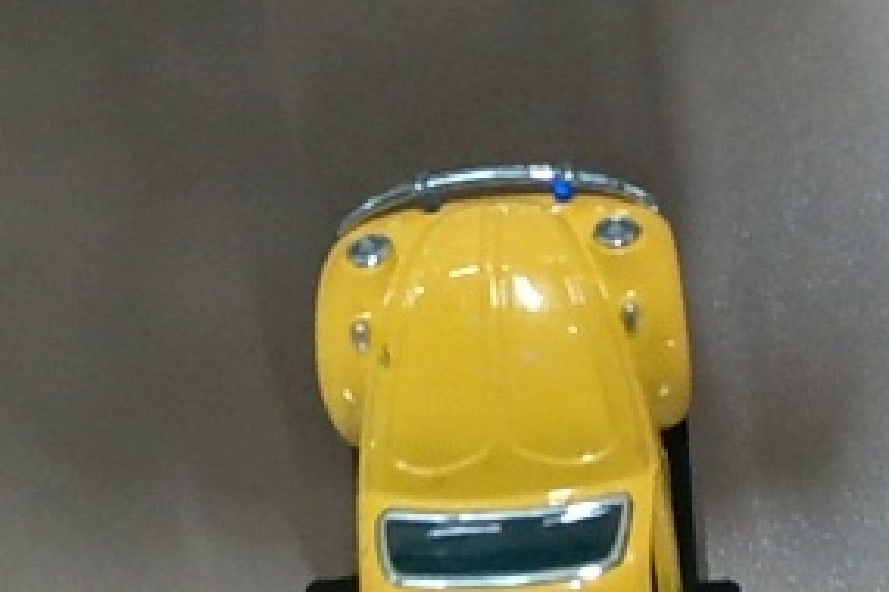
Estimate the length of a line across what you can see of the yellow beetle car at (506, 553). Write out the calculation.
True span ≈ 3.5 cm
Opposite edges: (361, 557), (682, 550)
Span in the image = sqrt((682 - 361)^2 + (557 - 550)^2) = 321 px
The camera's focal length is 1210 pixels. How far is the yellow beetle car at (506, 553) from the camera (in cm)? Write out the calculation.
Distance from the camera = focal length * true span / span in the image = 1210 * 3.5 / 321 = 13.2 cm
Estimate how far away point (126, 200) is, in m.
0.161
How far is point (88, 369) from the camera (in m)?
0.163
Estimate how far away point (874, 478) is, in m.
0.164
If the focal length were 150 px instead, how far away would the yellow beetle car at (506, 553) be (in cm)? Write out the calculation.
Distance from the camera = focal length * true span / span in the image = 150 * 3.5 / 321 = 1.6 cm
